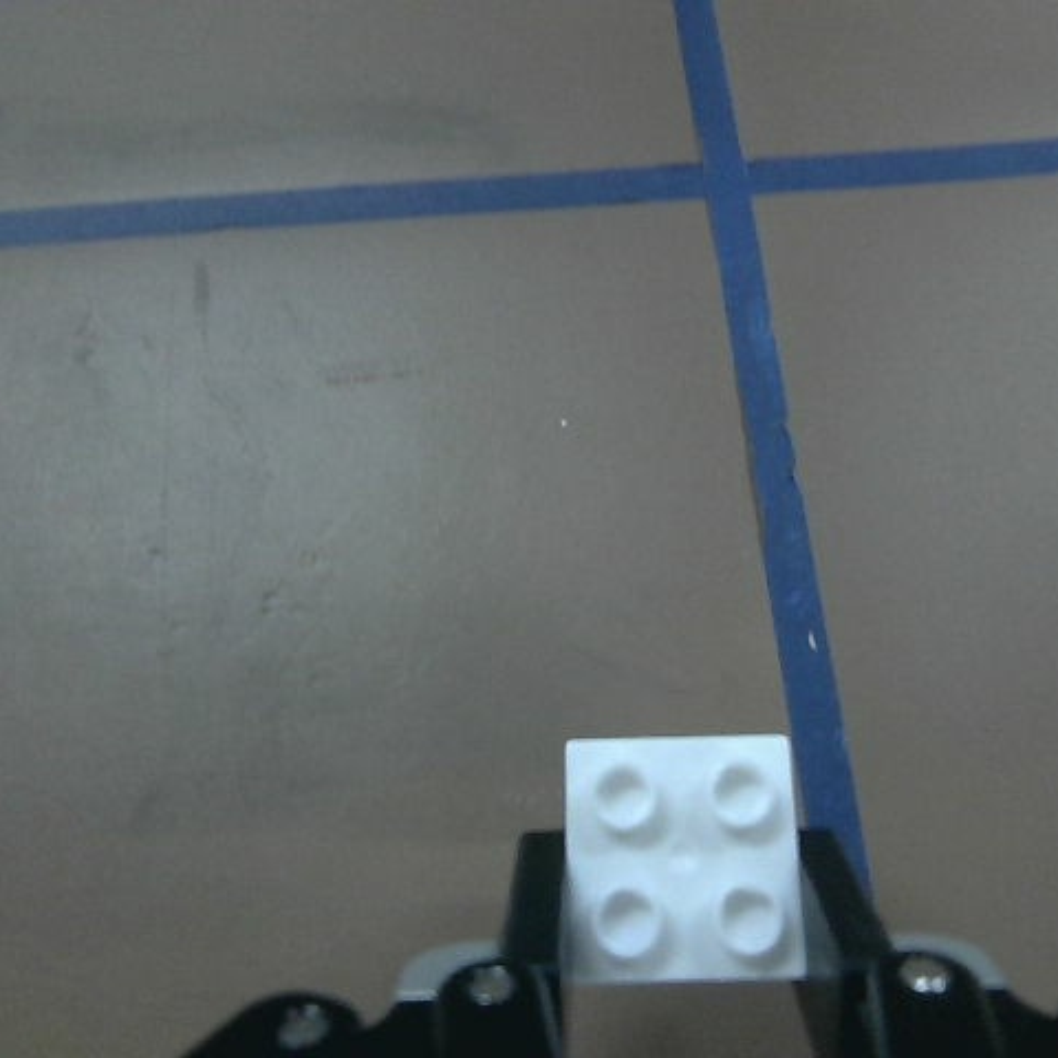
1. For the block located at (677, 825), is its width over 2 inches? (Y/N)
N
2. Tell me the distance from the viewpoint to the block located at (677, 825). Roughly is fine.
5 inches
